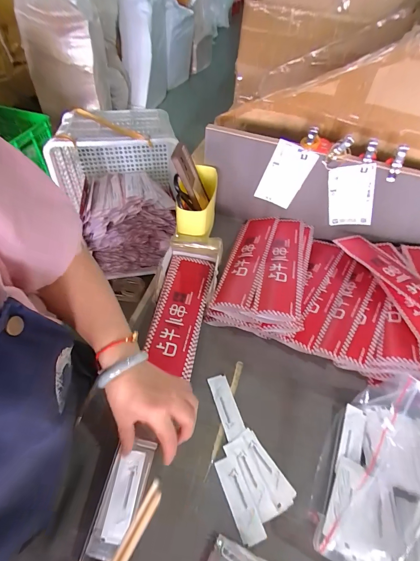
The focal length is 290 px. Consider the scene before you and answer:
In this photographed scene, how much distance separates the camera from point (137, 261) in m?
1.295

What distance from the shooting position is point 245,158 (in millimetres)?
565

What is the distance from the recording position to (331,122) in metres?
0.546

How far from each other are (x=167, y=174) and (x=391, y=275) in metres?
1.121

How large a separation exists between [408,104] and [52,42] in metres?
2.051

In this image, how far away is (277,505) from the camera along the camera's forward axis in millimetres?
370

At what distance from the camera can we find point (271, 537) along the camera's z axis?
1.163 feet

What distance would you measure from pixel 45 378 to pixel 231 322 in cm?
30.2

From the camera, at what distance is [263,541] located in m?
0.351

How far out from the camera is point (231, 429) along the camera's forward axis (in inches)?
16.53

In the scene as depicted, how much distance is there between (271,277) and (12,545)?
17.64 inches

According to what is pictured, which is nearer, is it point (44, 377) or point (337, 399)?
point (44, 377)

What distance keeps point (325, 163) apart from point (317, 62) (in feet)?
1.441

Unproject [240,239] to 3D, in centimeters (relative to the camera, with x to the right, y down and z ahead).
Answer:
(6.6, -8.9, 62.0)

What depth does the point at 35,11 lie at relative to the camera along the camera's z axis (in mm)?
1620

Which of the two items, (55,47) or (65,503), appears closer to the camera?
(65,503)

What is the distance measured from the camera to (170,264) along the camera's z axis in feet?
1.836

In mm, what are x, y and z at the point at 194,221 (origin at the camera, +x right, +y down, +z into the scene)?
(-31, -115, 551)

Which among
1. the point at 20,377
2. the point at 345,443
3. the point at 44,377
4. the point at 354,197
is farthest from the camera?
the point at 354,197

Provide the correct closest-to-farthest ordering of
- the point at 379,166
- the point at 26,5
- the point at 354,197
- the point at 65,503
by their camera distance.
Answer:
the point at 65,503, the point at 379,166, the point at 354,197, the point at 26,5

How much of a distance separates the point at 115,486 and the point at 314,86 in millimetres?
693

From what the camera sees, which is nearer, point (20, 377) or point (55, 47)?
point (20, 377)

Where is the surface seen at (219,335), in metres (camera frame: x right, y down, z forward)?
(0.017, 0.097, 0.511)
